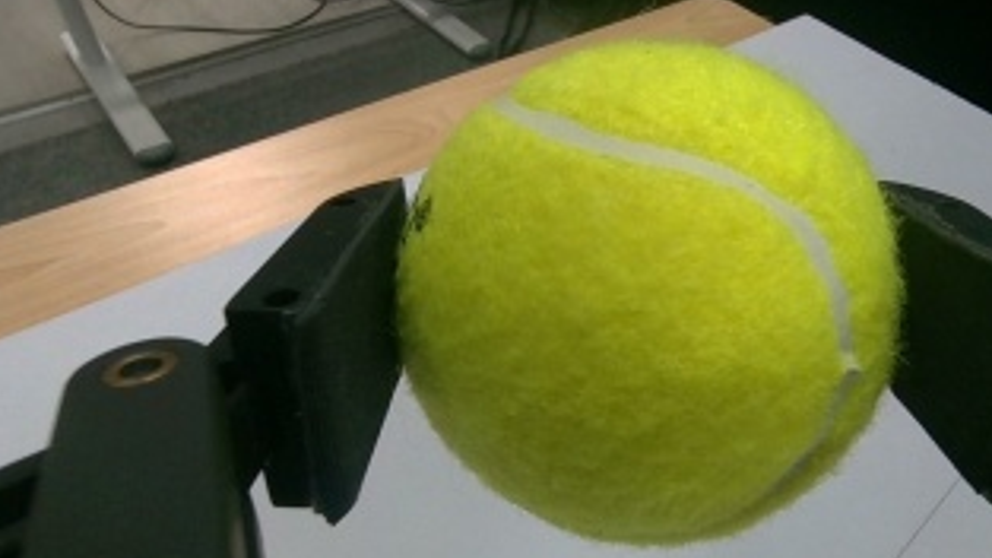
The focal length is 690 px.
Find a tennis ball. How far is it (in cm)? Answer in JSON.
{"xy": [651, 280], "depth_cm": 5.9}
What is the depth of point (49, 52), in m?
1.579
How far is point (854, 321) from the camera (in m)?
0.065
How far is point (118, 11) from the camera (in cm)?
173.3
